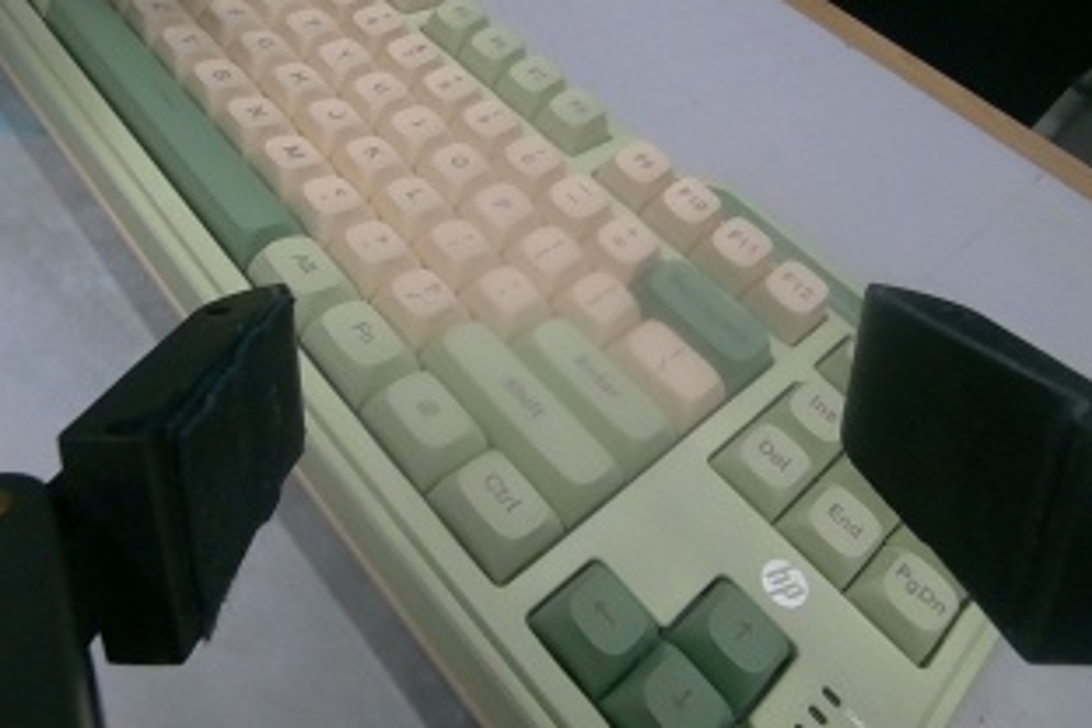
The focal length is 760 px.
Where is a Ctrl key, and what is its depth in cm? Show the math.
Pixel: (495, 512)
Opposite edges: (460, 471), (529, 554)
Size in pixels = sqrt((529 - 460)^2 + (554 - 471)^2) = 108 px
True size ≈ 2.1 cm
Distance from the camera = focal length * true size / size in pixels = 760 * 2.1 / 108 = 14.8 cm
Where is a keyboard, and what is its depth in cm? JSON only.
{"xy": [603, 509], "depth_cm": 15.9}
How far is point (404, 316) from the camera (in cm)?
17.3
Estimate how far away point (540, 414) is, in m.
0.162
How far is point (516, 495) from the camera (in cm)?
14.9
